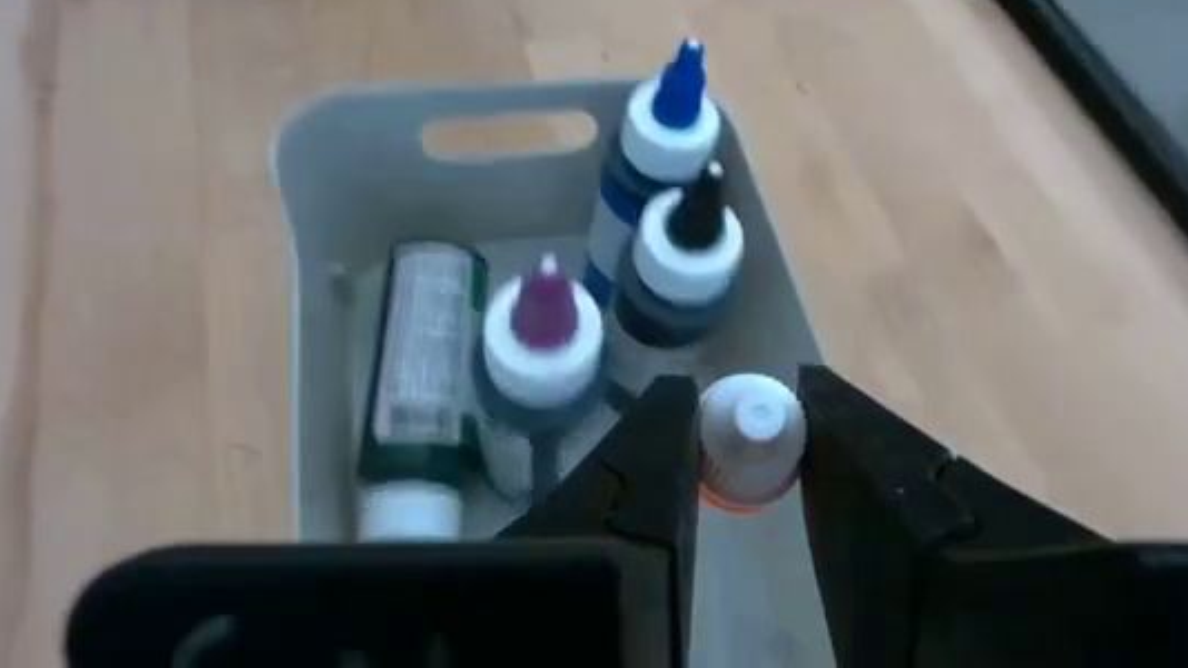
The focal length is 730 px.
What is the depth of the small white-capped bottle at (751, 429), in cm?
10.7
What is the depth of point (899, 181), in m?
0.350
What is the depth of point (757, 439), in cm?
10.2
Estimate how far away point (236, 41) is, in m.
0.313
